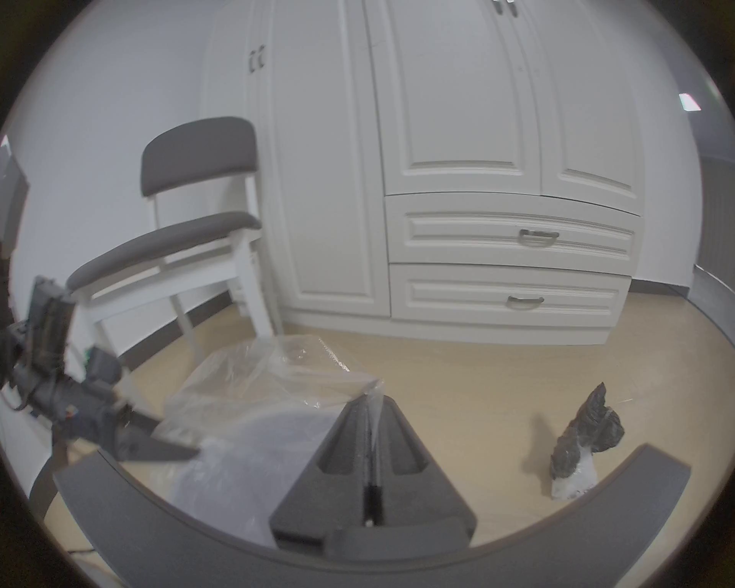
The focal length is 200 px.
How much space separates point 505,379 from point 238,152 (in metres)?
0.983

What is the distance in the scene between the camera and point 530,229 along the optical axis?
1.296 ft

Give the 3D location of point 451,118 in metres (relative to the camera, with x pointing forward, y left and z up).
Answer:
(0.353, -0.200, 0.418)

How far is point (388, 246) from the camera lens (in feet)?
1.771

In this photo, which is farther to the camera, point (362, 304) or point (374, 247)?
point (362, 304)

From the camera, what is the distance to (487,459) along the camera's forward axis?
271mm

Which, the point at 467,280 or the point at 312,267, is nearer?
the point at 467,280

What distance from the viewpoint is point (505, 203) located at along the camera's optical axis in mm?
394

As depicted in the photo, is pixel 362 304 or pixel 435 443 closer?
pixel 435 443

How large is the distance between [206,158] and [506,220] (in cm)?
84.0

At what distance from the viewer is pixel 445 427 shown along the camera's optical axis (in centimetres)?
35.6

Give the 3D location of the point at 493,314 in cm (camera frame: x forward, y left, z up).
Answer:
(52.2, -37.0, -5.9)

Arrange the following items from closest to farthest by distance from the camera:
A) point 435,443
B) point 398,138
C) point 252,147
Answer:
point 435,443 < point 398,138 < point 252,147

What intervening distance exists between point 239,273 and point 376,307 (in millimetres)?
437

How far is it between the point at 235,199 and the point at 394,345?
0.790 meters

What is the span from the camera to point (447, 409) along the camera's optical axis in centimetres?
39.5

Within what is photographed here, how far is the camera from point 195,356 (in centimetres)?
61.6

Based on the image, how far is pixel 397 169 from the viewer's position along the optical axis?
448mm

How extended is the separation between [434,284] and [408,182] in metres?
0.281

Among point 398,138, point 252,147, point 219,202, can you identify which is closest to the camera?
point 398,138

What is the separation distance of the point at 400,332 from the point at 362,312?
0.473 feet

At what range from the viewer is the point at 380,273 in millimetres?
583

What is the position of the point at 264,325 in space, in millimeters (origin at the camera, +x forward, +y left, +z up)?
(310, 173, -52)
